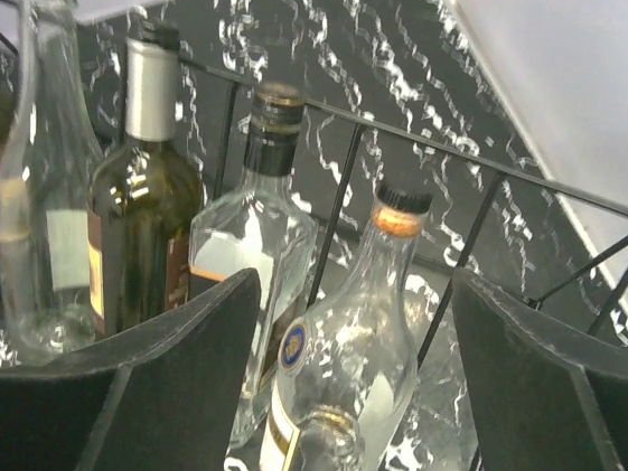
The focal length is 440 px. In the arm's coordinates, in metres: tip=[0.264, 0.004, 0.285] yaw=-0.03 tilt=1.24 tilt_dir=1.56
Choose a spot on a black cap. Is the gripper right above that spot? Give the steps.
Black cap: pixel (411, 203)
Where the gripper would land: (366, 328)
Error right in the picture ≈ 0.024 m
Error up in the picture ≈ 0.054 m
Picture right, in the arm's axes = (cos(yaw), sin(yaw)) = (cos(-0.03), sin(-0.03)) = (1.000, -0.030)
Picture up, in the arm's axes = (-sin(yaw), cos(yaw)) = (0.030, 1.000)
Move = error right × picture right + error up × picture up = 0.024 × (1.000, -0.030) + 0.054 × (0.030, 1.000) = (0.026, 0.053) m
Goal = tip + move = (0.264, 0.004) + (0.026, 0.053) = (0.290, 0.057) m
Distance to move = √(0.026² + 0.053²) = 0.059 m
Lined up (within 0.02 m)? 0.059 ≥ 0.02, so no
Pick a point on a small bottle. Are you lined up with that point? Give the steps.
Small bottle: pixel (344, 385)
Where the gripper would land: (366, 328)
Error right in the picture ≈ -0.014 m
Error up in the picture ≈ -0.031 m
Picture right, in the arm's axes = (cos(yaw), sin(yaw)) = (cos(-0.03), sin(-0.03)) = (1.000, -0.030)
Picture up, in the arm's axes = (-sin(yaw), cos(yaw)) = (0.030, 1.000)
Move = error right × picture right + error up × picture up = -0.014 × (1.000, -0.030) + (-0.031) × (0.030, 1.000) = (-0.015, -0.031) m
Goal = tip + move = (0.264, 0.004) + (-0.015, -0.031) = (0.249, -0.027) m
Distance to move = √((-0.015)² + (-0.031)²) = 0.034 m
Lined up (within 0.02 m)? 0.034 ≥ 0.02, so no
